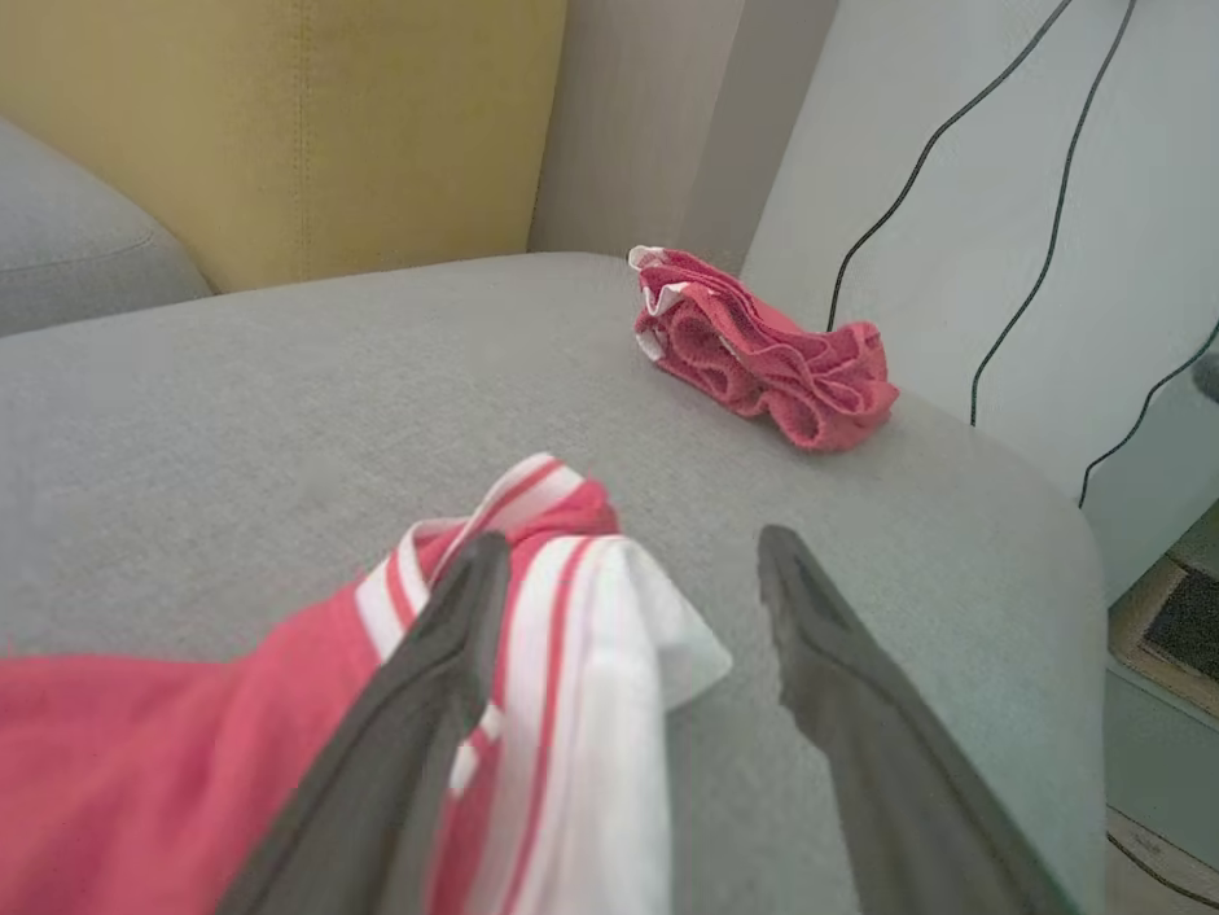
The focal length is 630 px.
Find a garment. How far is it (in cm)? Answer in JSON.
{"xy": [781, 371], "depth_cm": 32.4}
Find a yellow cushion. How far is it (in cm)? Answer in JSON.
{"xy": [315, 127], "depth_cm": 45.4}
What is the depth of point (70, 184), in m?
0.462
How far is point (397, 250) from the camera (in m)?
0.554
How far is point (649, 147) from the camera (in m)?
0.636
